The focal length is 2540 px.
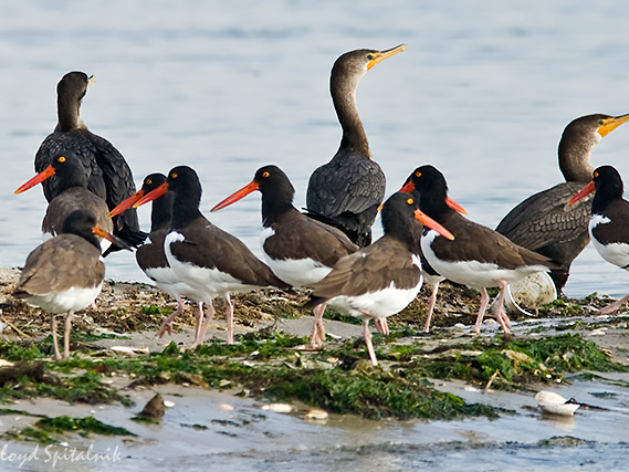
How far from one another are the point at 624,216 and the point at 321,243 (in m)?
4.77

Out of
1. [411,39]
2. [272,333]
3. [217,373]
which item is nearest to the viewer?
[217,373]

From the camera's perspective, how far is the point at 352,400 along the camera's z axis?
13.6 m

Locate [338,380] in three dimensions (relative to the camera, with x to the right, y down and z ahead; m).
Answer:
(0.13, 0.79, 13.89)

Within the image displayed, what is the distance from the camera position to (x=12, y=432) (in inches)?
469

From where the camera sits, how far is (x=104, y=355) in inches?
628

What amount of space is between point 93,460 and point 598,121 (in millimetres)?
17116

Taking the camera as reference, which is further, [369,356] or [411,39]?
[411,39]

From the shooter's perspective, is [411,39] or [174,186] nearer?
[174,186]

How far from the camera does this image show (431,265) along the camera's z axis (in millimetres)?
19736

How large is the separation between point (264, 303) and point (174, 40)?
36492mm

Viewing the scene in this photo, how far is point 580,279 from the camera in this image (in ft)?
91.9

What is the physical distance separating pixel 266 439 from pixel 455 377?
2.88m

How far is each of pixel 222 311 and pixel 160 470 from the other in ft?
33.3

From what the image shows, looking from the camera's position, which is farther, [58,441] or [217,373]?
[217,373]

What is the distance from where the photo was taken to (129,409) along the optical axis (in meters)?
12.9

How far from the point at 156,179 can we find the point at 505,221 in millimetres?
4804

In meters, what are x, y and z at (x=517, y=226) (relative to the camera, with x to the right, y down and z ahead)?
(1.96, -0.10, 24.41)

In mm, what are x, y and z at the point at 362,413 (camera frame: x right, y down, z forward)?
(253, 947, 13493)

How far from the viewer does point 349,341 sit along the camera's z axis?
17547 millimetres

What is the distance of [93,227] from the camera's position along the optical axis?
1739 centimetres

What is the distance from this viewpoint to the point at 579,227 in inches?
979

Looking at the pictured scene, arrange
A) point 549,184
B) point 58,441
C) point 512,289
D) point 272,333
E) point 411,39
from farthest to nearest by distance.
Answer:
point 411,39
point 549,184
point 512,289
point 272,333
point 58,441
